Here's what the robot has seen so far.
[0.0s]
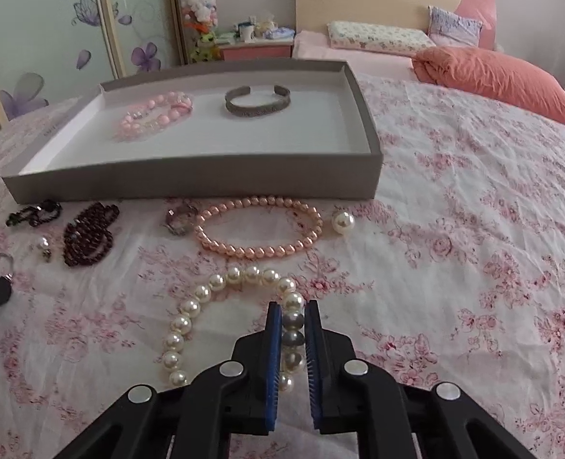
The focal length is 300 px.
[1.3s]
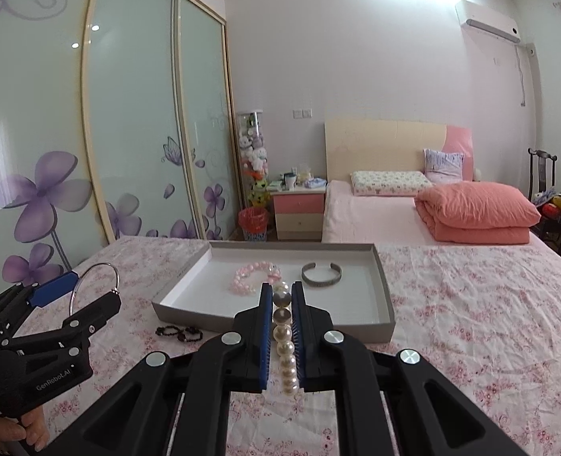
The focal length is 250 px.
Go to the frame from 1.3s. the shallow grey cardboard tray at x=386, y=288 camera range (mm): 307
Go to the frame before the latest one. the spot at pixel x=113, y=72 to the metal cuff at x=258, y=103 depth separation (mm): 951
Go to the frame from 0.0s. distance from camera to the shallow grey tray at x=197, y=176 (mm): 175
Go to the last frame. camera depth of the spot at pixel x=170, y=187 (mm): 1441
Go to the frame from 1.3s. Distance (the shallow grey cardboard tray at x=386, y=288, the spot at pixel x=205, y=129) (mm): 1863
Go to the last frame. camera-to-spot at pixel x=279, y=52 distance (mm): 1911
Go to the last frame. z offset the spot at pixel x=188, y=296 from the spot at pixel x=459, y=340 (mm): 151
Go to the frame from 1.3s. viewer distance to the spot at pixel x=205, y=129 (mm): 1784
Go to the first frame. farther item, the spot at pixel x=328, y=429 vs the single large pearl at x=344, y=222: single large pearl at x=344, y=222
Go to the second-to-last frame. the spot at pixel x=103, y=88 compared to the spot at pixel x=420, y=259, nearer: spot at pixel x=420, y=259
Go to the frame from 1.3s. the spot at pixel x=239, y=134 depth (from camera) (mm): 2141
